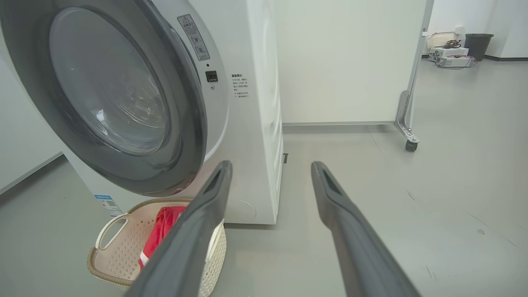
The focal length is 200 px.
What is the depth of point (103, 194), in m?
0.637
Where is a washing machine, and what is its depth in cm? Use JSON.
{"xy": [118, 110], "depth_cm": 50.0}
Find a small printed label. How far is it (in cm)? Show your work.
Location: (105, 199)
Edges: (101, 195), (117, 215)
Apparent size = √((117 − 101)² + (215 − 195)²) = 26 px
Actual size ≈ 8.8 cm
Depth = focal length × actual size / apparent size = 200 × 8.8 / 26 = 67.7 cm
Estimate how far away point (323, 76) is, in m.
0.947
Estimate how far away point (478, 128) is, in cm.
99.2
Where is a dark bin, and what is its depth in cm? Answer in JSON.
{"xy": [477, 40], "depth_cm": 204.1}
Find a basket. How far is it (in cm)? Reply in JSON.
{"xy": [112, 263], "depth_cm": 48.7}
